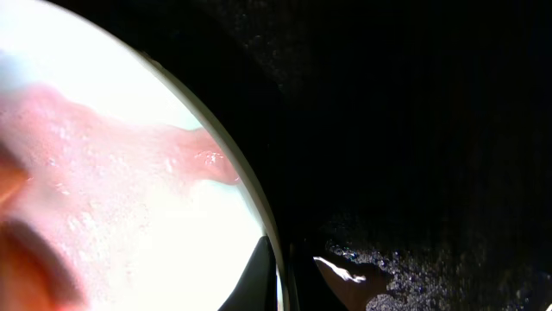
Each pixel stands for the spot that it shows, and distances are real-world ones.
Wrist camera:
distance from the point at (416, 276) to the point at (68, 285) is roughly 16.3 cm
The point at (134, 180) has a depth from the camera of 11.1 cm.
Of the point at (68, 285) and the point at (530, 180), the one nearer the lens is the point at (530, 180).
Measured from the camera, the closer of the point at (136, 278) and the point at (416, 276) is the point at (416, 276).
